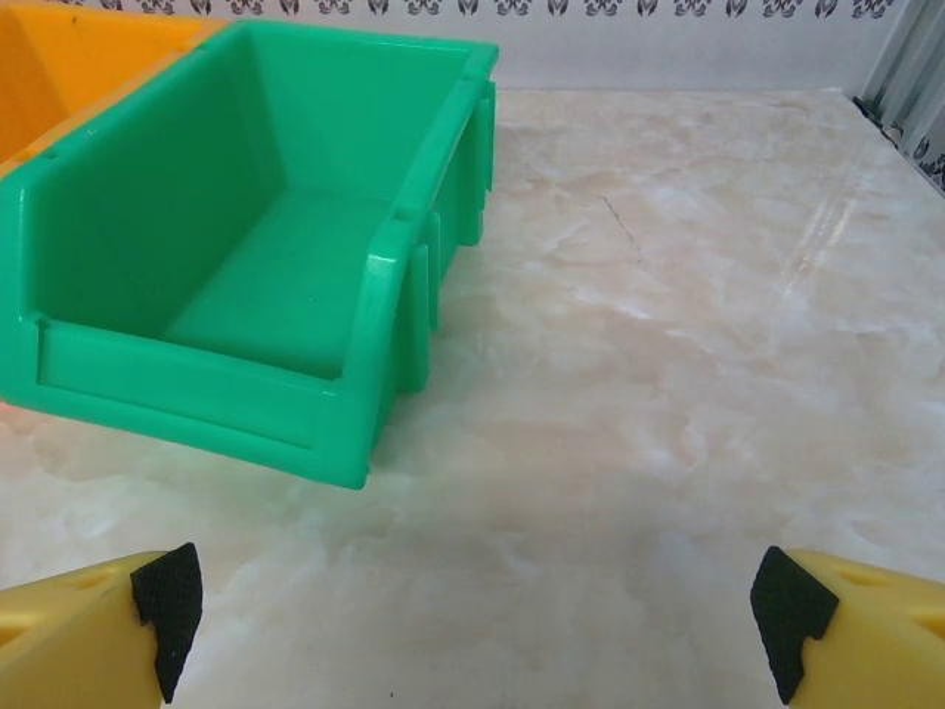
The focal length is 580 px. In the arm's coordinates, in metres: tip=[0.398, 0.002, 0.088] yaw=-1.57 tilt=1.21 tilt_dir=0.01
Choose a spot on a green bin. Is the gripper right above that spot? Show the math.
Green bin: at (89, 371)
Spot straight below the gripper: (479, 704)
Offset right in the image ~ -0.113 m
Offset up in the image ~ 0.076 m
Image right, in the arm's axes = (cos(yaw), sin(yaw)) = (cos(-1.57), sin(-1.57)) = (0.001, -1.000)
Image up, in the arm's axes = (-sin(yaw), cos(yaw)) = (1.000, 0.001)
Move = offset right * image right + offset up * image up = -0.113 * (0.001, -1.000) + 0.076 * (1.000, 0.001) = (0.076, 0.113) m
Target = tip + move = (0.398, 0.002) + (0.076, 0.113) = (0.474, 0.115) m
Distance to move = sqrt(0.076**2 + 0.113**2) = 0.136 m
Lined up (within 0.02 m)? 0.136 >= 0.02, so no
